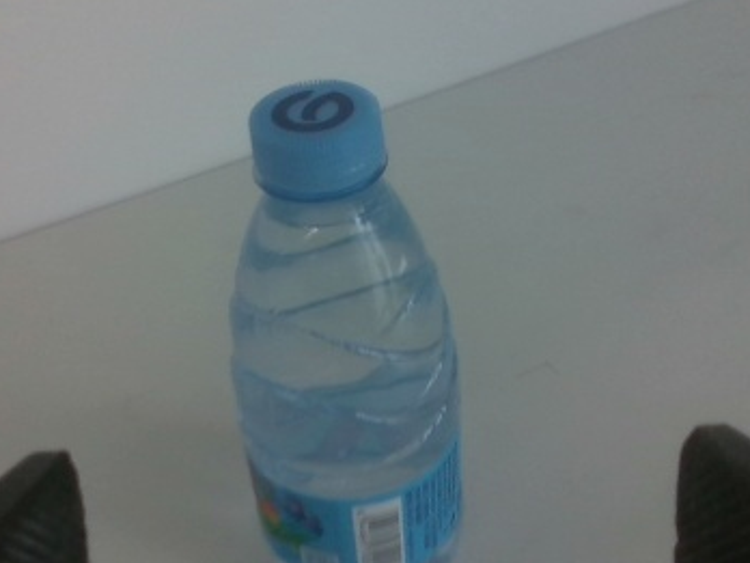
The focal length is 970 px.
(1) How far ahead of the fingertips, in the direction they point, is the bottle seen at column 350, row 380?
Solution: 132 mm
